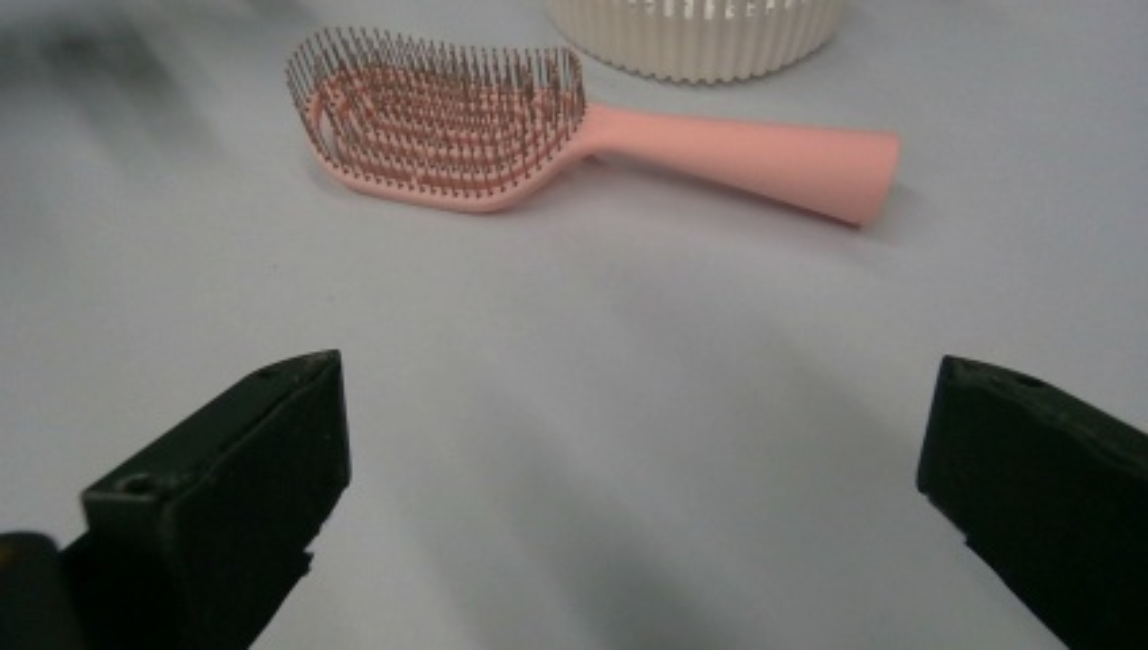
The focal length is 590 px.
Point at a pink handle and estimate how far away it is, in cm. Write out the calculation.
Position in the image: (816, 169)
Edge pixels: (630, 155), (891, 180)
Apparent size = sqrt((891 - 630)^2 + (180 - 155)^2) = 262 px
Real size: about 8.5 cm
Distance = focal length * real size / apparent size = 590 * 8.5 / 262 = 19.1 cm
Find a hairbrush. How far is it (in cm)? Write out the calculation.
Position in the image: (445, 123)
Edge pixels: (300, 109), (895, 167)
Apparent size = sqrt((895 - 300)^2 + (167 - 109)^2) = 598 px
Real size: about 22.4 cm
Distance = focal length * real size / apparent size = 590 * 22.4 / 598 = 22.1 cm
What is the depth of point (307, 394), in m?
0.08
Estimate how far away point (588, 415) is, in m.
0.17
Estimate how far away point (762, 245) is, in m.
0.20
